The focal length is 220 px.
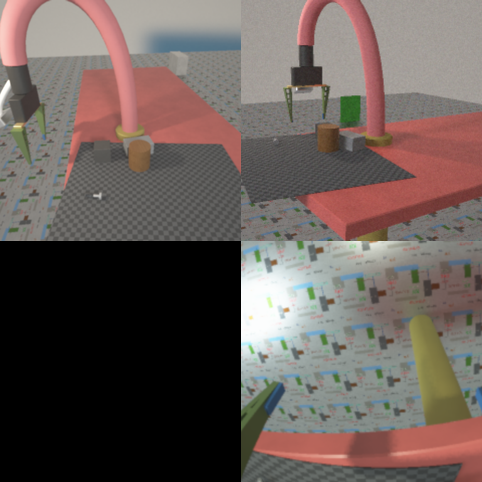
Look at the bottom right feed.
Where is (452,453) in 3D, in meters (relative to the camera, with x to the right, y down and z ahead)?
(0.070, 0.078, 0.159)

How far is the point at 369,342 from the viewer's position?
84.3 centimetres

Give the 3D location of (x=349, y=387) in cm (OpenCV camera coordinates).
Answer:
(-5.2, 11.4, 97.6)

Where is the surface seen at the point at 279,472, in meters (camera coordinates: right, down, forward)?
(-0.092, 0.121, 0.209)

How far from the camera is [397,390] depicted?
955mm

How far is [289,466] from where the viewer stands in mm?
195

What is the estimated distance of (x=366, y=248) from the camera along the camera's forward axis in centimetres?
65.5

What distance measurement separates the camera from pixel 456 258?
628 mm

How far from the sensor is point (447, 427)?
172mm

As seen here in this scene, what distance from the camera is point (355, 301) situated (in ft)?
2.497

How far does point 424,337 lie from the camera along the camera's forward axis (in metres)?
0.608

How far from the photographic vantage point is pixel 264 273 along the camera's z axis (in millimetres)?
747
